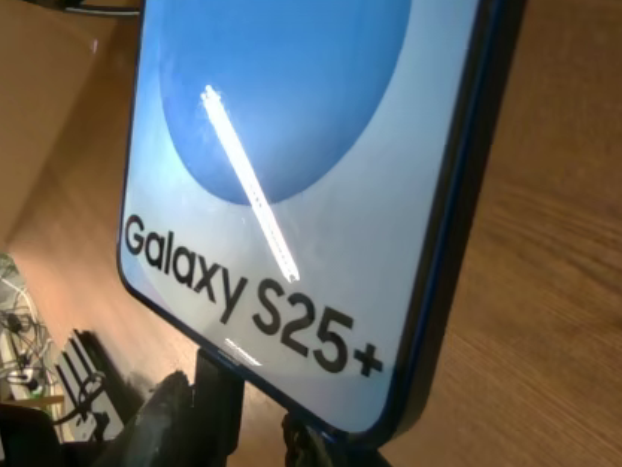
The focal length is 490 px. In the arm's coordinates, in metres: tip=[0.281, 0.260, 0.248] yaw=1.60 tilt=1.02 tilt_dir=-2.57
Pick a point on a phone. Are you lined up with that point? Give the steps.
Phone: pixel (324, 58)
Where the gripper would land if it went straight down: (248, 398)
Error right in the picture ~ 0.037 m
Error up in the picture ~ 0.044 m
Picture right, in the arm's axes = (cos(yaw), sin(yaw)) = (cos(1.60), sin(1.60)) = (-0.029, 1.000)
Picture up, in the arm's axes = (-sin(yaw), cos(yaw)) = (-1.000, -0.029)
Move = error right * picture right + error up * picture up = 0.037 * (-0.029, 1.000) + 0.044 * (-1.000, -0.029) = (-0.045, 0.036) m
Target = tip + move = (0.281, 0.260) + (-0.045, 0.036) = (0.236, 0.296) m
Length of the move = sqrt((-0.045)**2 + 0.036**2) = 0.058 m
Lined up (within 0.02 m)? 0.058 >= 0.02, so no
